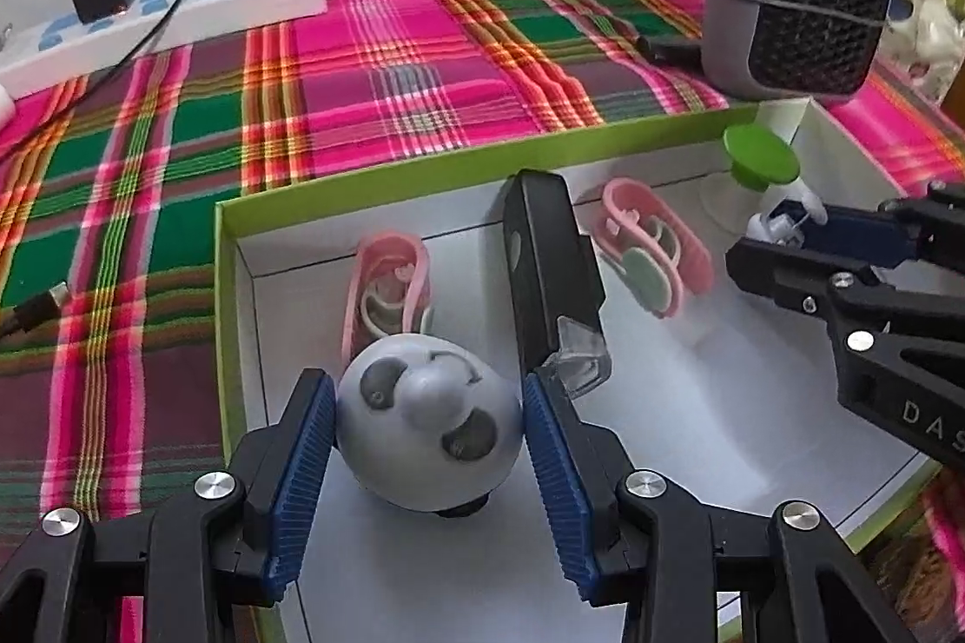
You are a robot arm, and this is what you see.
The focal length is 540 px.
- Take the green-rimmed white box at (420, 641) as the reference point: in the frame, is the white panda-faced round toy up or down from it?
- Up.
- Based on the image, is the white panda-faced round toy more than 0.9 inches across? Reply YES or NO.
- YES.
